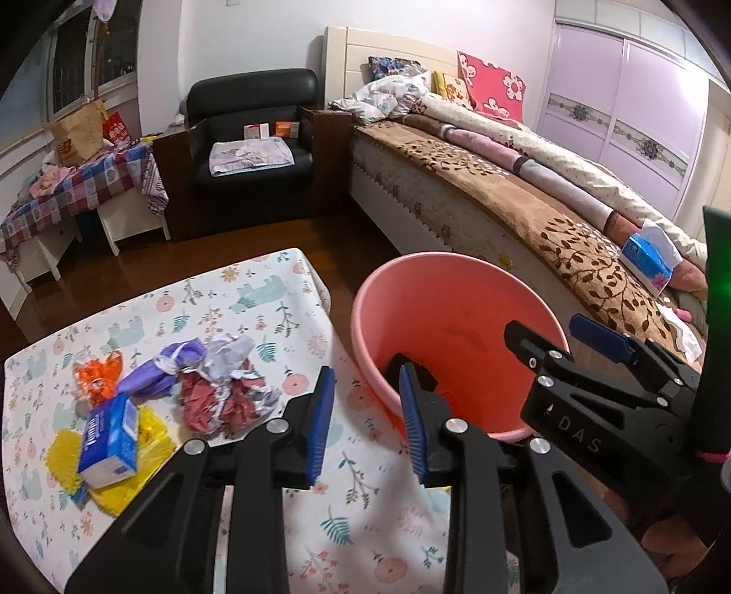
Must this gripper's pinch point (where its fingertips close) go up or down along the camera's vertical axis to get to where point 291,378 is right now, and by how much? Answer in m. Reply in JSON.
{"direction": "down", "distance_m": 0.031}

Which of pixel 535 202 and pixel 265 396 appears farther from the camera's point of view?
pixel 535 202

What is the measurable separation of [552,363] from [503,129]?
1.023m

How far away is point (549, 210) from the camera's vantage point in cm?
54.4

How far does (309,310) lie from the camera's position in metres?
0.276

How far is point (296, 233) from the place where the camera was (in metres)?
1.251

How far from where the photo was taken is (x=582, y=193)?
1.826 feet

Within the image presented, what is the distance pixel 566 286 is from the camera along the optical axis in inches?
17.07

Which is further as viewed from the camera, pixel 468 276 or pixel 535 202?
pixel 535 202

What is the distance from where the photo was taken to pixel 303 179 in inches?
46.24

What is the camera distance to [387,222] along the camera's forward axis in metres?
1.074

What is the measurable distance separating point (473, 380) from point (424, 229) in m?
0.587

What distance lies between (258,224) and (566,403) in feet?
4.516

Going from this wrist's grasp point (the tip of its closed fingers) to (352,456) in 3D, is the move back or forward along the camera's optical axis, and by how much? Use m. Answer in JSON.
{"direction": "forward", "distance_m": 0.055}

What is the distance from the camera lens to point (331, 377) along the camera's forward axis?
11.1cm

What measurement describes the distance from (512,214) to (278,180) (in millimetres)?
980

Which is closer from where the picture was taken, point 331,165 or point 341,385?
point 341,385

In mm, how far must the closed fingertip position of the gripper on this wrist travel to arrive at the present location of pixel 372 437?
93

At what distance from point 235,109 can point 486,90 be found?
1841 mm

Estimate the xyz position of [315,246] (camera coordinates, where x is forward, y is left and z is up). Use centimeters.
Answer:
(119.1, 22.0, 23.5)

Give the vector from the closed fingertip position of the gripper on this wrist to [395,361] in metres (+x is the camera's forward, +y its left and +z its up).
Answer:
(0.280, -0.044, -0.055)

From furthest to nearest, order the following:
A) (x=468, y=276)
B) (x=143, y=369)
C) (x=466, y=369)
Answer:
(x=466, y=369) > (x=468, y=276) > (x=143, y=369)

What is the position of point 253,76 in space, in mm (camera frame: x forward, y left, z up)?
(1143, 653, 1306)

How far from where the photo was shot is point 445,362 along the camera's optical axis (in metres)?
0.406

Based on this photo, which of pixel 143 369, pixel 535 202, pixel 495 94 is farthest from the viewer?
pixel 495 94

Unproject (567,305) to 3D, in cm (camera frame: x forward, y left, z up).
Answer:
(44.1, -38.8, -0.8)

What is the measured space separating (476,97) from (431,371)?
218.7cm
